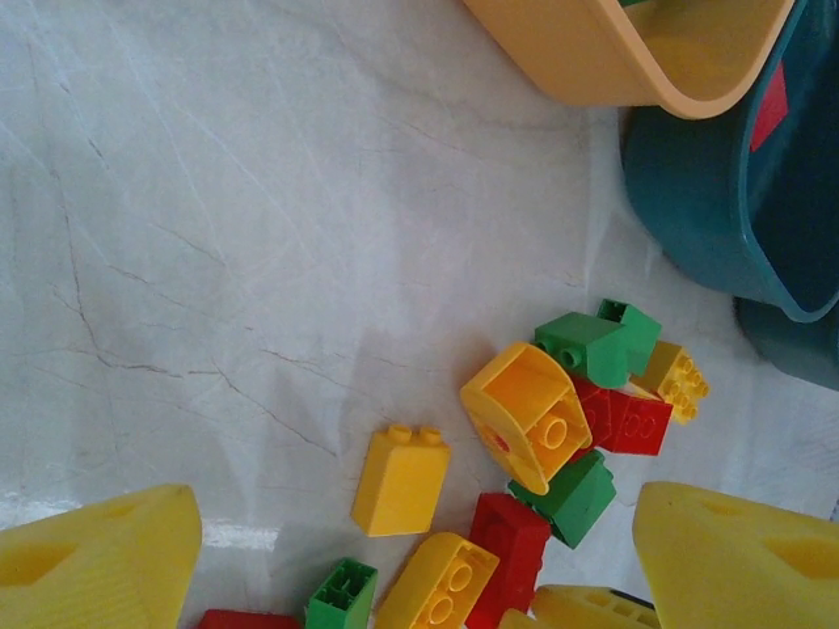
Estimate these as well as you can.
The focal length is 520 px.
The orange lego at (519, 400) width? 5.4 cm
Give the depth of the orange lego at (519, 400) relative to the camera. 20.6 cm
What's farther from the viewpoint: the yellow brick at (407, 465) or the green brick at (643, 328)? the green brick
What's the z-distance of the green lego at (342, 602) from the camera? 19.8 cm
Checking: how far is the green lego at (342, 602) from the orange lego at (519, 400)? 10.4 cm
